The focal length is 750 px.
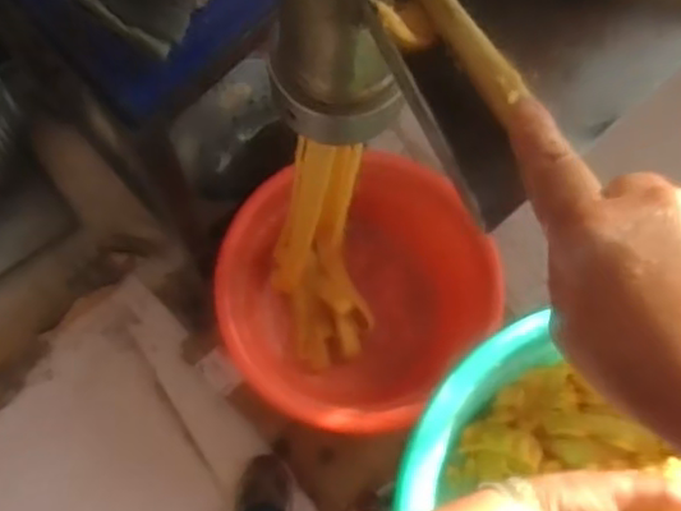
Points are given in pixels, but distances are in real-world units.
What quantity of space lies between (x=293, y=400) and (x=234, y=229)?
28.7 centimetres

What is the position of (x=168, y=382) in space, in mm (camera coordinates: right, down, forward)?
(-317, 234, 1338)

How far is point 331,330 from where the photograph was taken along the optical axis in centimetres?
132.1

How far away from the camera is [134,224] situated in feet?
4.434

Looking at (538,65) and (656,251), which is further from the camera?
(538,65)

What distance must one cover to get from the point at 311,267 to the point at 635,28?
0.972 m

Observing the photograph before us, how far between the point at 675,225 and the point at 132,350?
1.216 meters

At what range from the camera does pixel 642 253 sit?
260mm

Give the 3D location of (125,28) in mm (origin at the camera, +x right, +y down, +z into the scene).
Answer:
(-201, -209, 700)

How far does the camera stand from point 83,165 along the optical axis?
1313 mm

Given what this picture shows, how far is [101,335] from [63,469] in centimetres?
26.4

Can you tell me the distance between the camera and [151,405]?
4.414 feet

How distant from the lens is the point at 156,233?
1.353 m

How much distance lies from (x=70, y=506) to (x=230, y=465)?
0.322 meters

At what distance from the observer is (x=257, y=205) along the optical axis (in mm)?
1199

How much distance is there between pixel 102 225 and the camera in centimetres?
135.1

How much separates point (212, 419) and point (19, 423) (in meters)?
0.369

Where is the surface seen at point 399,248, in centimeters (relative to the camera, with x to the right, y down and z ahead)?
(10.0, -0.9, 134.6)

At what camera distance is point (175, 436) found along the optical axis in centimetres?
133.8
